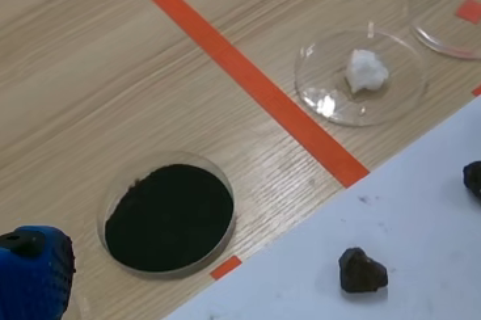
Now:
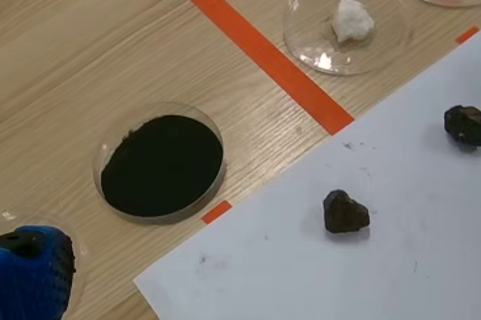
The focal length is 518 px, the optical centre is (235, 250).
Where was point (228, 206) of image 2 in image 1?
[238, 262]
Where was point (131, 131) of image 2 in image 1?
[138, 180]
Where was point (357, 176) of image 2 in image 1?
[373, 232]
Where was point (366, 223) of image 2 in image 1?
[384, 283]
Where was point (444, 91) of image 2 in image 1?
[462, 144]
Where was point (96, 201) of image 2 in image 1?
[99, 253]
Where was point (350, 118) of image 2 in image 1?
[365, 171]
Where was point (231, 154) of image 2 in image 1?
[241, 206]
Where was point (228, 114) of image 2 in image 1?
[238, 165]
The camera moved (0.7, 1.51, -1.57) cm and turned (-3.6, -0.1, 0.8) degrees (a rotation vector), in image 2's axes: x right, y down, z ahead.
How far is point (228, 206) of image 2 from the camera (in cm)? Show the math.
Match in image 1: (238, 262)
Lens distortion: small
Corrected for the turn = (238, 262) rotated by (3.6, 0.1, -0.8) degrees = (239, 229)
Shift in y = 229 - 206 = 23 px
Pixels from centre = 229 - 250 = -21 px
Depth = (focal length * move down - pixels from centre * move ahead) / shift = (518 * 1.51 - (-21) * (-1.57)) / 23 = (782.18 - 32.97) / 23 = 749.21 / 23 = 32.6 cm
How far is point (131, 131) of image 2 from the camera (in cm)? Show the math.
Match in image 1: (138, 180)
Lens distortion: small
Corrected for the turn = (138, 180) rotated by (3.6, 0.1, -0.8) degrees = (137, 148)
Shift in y = 148 - 131 = 17 px
Pixels from centre = 148 - 250 = -102 px
Depth = (focal length * move down - pixels from centre * move ahead) / shift = (518 * 1.51 - (-102) * (-1.57)) / 17 = (782.18 - 160.14) / 17 = 622.04 / 17 = 36.6 cm
